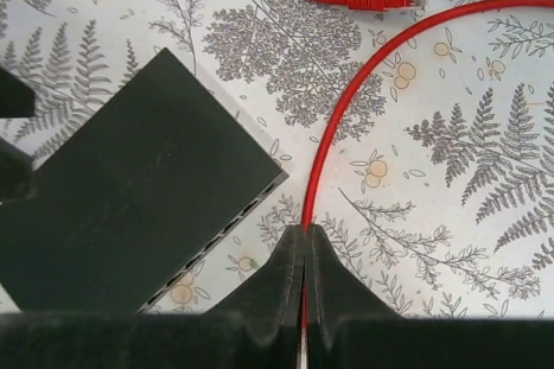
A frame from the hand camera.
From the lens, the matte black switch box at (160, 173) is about 25 cm away.
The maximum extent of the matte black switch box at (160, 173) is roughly 16 cm.
